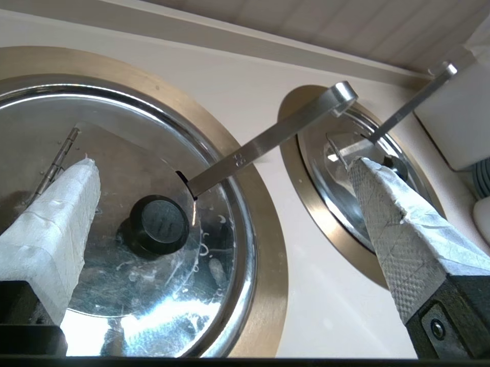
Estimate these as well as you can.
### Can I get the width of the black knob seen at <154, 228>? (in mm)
43 mm

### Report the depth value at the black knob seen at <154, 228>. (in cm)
22.1 cm

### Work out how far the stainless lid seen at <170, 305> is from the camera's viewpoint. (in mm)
221 mm

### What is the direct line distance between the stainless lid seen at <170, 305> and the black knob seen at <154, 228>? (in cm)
5.2 cm

